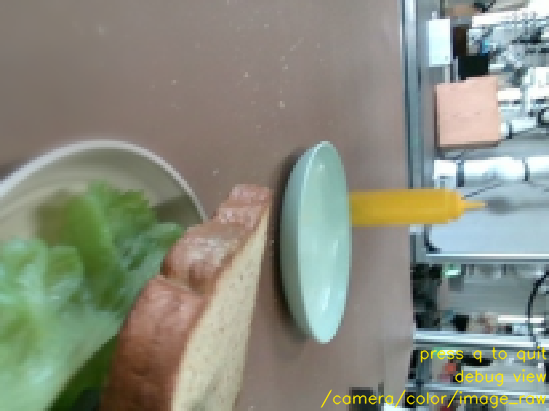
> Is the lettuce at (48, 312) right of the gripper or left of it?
left
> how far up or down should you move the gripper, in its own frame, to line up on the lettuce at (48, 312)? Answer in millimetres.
up by 30 mm
